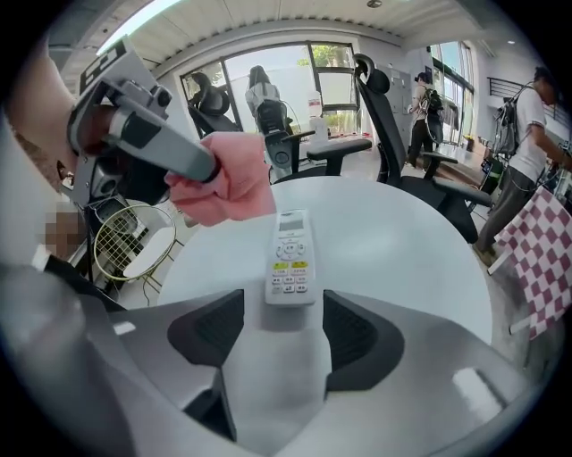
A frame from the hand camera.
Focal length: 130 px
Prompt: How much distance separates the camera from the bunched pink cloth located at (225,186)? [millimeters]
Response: Around 98 mm

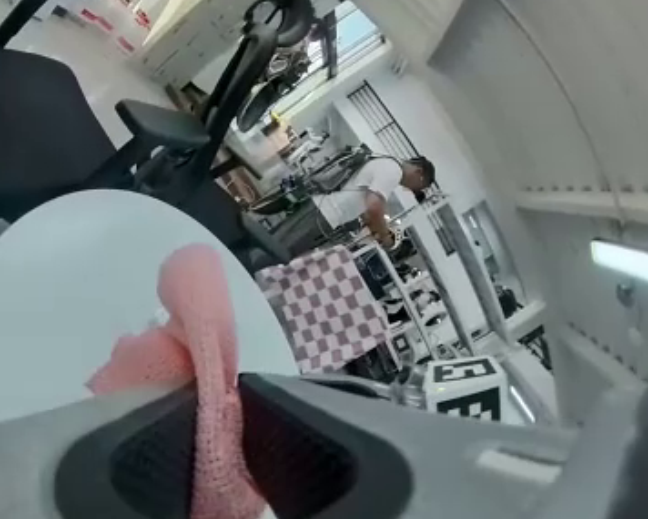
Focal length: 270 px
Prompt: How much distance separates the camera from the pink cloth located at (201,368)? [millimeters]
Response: Around 91 mm

